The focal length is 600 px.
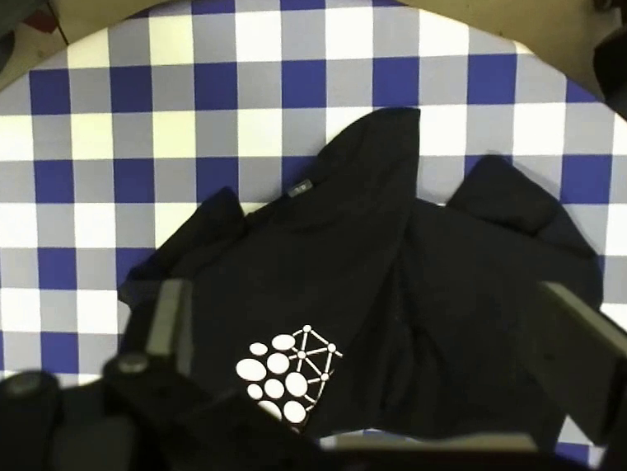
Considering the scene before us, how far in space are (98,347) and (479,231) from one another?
1.249 ft

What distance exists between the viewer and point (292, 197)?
1.746ft

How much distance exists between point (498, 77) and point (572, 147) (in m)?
0.09

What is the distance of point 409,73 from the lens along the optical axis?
555 mm

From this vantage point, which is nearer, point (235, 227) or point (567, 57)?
point (235, 227)

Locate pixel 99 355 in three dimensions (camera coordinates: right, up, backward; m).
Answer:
(-0.217, -0.122, -0.591)

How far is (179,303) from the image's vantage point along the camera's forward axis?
13.7 cm

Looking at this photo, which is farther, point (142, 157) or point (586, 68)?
point (586, 68)

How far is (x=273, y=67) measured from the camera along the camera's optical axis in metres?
0.55

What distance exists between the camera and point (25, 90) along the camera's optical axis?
55.4cm

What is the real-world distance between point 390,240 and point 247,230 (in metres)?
0.13

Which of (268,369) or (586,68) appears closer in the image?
(268,369)

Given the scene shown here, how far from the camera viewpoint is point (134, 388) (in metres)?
0.10

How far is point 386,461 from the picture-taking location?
0.307ft

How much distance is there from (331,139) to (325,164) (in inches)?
1.24

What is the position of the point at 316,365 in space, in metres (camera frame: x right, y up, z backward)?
(0.002, -0.117, -0.551)

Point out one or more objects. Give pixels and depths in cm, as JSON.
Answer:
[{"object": "table", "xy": [32, 217], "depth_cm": 57.1}]

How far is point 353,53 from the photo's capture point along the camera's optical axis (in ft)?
1.81
